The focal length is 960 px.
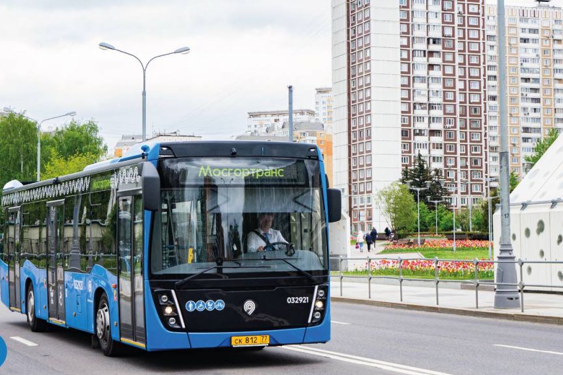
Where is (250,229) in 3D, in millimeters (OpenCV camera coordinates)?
(-376, 507, 11494)

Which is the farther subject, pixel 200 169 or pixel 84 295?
pixel 84 295

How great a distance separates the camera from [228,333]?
11.4 m

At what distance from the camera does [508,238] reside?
21.7m

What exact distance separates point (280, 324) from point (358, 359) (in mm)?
1476

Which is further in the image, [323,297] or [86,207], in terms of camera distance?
[86,207]

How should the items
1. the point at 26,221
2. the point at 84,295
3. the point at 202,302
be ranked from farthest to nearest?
the point at 26,221 → the point at 84,295 → the point at 202,302

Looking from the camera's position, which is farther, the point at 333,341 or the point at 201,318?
the point at 333,341

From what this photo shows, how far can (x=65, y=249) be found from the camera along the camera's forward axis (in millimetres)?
15509

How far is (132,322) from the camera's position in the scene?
39.1 ft

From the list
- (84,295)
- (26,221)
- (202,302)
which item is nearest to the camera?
(202,302)

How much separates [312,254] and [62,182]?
574 cm

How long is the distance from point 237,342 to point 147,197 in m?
2.03

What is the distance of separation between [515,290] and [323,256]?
1088 centimetres

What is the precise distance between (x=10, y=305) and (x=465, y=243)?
1698 inches

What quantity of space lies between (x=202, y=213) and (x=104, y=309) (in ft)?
8.84

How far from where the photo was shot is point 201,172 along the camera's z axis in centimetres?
1164

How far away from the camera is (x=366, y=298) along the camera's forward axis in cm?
2663

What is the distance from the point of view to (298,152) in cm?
1215

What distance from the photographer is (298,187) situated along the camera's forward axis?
11925 mm

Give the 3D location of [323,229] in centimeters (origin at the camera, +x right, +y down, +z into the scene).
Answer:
(52, 52, 1190)

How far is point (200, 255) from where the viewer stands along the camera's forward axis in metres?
11.4

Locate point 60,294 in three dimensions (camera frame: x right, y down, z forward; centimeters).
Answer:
(-363, 175, 1580)
